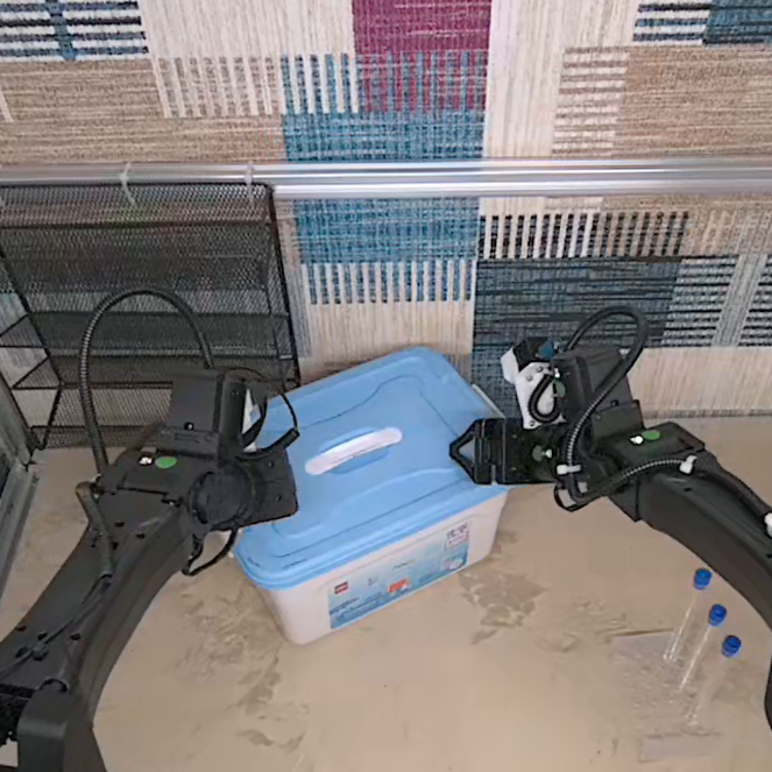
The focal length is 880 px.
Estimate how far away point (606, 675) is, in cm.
97.8
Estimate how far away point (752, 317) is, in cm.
116.8
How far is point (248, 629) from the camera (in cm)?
103.3
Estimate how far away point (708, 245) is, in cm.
108.3
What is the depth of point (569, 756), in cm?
94.7
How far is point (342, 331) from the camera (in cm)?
115.9
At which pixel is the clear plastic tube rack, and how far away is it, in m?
(673, 698), 0.927 m
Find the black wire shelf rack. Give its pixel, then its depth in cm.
(101, 298), 72.6 cm
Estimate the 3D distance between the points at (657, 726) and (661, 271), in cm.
55.8
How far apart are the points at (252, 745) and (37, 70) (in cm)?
72.0
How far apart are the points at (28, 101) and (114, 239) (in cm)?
17.3
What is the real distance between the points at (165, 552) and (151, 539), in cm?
2.2
